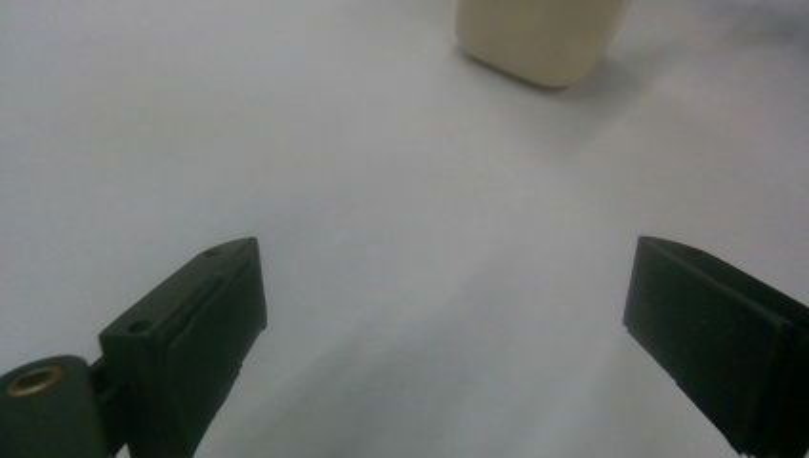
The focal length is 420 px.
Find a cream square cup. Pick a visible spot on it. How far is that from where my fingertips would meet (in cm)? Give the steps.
Where the fingertips would meet: at (439, 256), depth ≈ 11.4 cm
Cream square cup: at (542, 39), depth ≈ 20.5 cm
Forward = object depth - fingertip depth = 20.5 - 11.4 = 9.1 cm
Right of the fingertips ≈ 5.9 cm
Down from the fingertips ≈ -10.2 cm
Total distance = √(forward² + right² + down²) = √(9.1² + 5.9² + (-10.2)²) = 14.9 cm
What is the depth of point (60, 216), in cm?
15.7
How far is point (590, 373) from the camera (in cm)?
13.8
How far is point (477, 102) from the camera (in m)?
0.220
